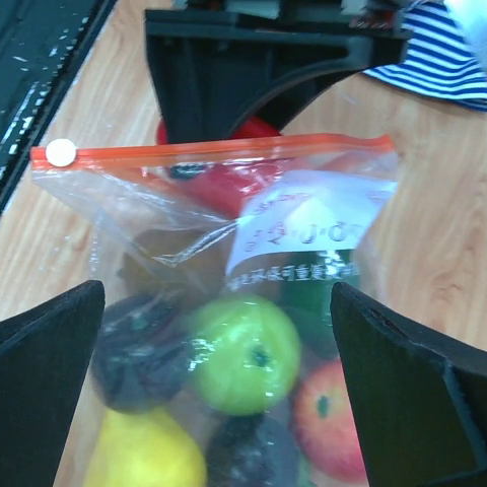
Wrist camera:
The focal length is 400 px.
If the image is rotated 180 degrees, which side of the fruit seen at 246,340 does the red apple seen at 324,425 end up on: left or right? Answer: left
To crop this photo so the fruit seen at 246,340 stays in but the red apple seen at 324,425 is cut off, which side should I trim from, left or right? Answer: right
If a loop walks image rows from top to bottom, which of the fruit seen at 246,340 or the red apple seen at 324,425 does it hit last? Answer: the red apple
